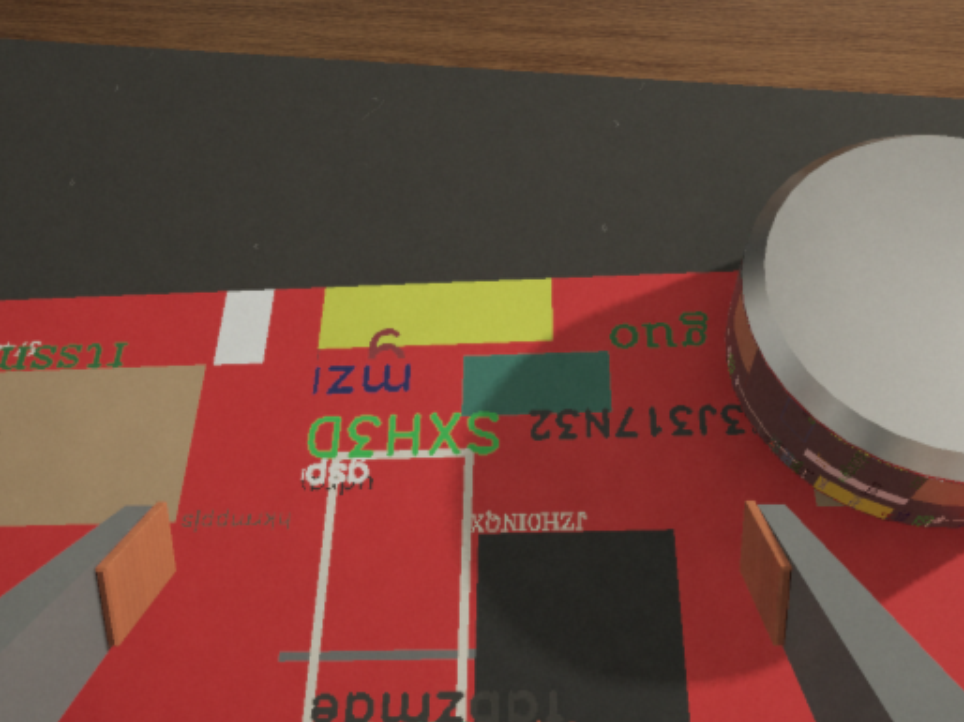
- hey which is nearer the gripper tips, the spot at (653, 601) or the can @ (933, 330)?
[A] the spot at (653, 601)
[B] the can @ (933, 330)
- [A] the spot at (653, 601)
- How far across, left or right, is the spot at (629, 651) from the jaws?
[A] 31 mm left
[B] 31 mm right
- [B] 31 mm right
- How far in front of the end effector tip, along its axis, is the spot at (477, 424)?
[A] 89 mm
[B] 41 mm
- [A] 89 mm
